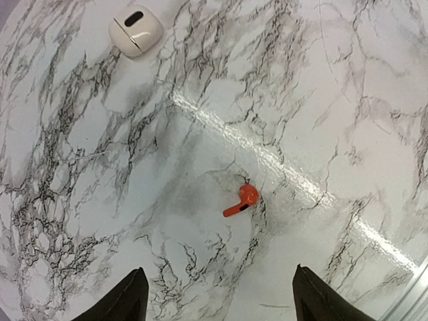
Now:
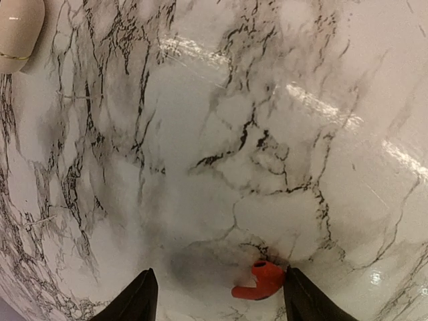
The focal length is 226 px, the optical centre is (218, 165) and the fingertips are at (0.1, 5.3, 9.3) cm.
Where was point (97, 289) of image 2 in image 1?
[111, 221]
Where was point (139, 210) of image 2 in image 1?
[181, 147]
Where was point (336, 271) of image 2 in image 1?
[290, 208]
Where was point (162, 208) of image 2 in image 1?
[196, 147]
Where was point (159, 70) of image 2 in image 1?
[215, 81]
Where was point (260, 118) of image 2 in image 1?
[255, 108]
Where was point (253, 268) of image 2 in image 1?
[239, 190]
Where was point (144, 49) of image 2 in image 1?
[210, 70]
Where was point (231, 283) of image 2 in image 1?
[223, 206]
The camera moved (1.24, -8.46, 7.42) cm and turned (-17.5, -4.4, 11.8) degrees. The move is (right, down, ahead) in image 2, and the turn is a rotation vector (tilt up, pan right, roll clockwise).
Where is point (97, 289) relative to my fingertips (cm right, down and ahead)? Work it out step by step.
Match in image 1: (111, 221)
Lens distortion: too large to triangulate
Depth by eye ≈ 13.7 cm
Right of the camera ≈ -9.2 cm
Down from the camera ≈ 9.5 cm
From the fingertips = (right, down, depth) − fingertips = (-9.2, 9.5, 13.7) − (0.1, 5.3, 9.3) = (-9.3, 4.2, 4.4) cm
Between the fingers? no
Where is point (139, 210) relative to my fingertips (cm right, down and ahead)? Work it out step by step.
Match in image 1: (181, 147)
Lens distortion: small
Without the rotation = (181, 147) rotated by (17.5, 4.4, -11.8) degrees = (186, 81)
Disparity in y = 81 − 210 = -129 px
Pixels from centre = 81 − 165 = -84 px
Depth = (focal length × move down − pixels from centre × move ahead) / disparity = (226 × (-8.46) − (-84) × 7.42) / (-129) = (-1911.96 − (-623.28)) / (-129) = -1288.68 / (-129) = 10.0 cm
Right of the camera ≈ -3.7 cm
Down from the camera ≈ 2.1 cm
From the fingertips = (right, down, depth) − fingertips = (-3.7, 2.1, 10.0) − (0.1, 5.3, 9.3) = (-3.8, -3.2, 0.7) cm
Between the fingers? no
